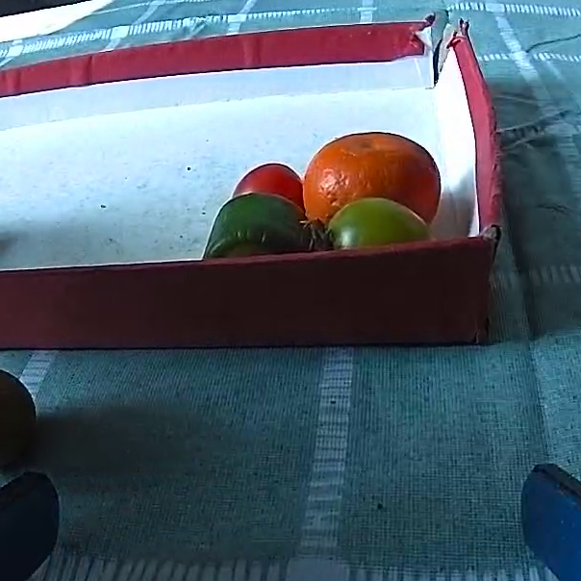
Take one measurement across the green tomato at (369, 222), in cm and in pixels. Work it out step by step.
Real size ≈ 2.5 cm
Endpoints: (329, 227), (418, 217)
Apparent size = sqrt((418 - 329)^2 + (227 - 217)^2) = 90 px
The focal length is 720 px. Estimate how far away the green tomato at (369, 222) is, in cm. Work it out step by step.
Depth = focal length * real size / apparent size = 720 * 2.5 / 90 = 20.0 cm
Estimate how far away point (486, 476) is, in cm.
15.8
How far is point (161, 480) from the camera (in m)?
0.169
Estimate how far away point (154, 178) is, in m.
0.292
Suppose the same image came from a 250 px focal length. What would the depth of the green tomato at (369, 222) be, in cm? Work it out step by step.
Depth = focal length * real size / apparent size = 250 * 2.5 / 90 = 6.9 cm
